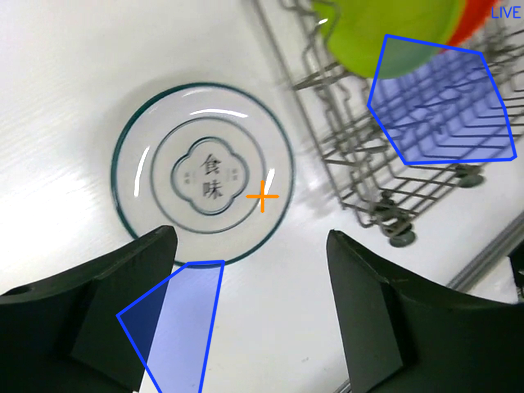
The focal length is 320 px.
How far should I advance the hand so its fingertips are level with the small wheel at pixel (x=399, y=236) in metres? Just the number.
0.106
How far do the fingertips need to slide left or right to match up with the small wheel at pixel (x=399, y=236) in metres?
0.151 right
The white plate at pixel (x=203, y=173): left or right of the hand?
left
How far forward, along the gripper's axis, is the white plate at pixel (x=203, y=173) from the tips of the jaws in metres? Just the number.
0.141
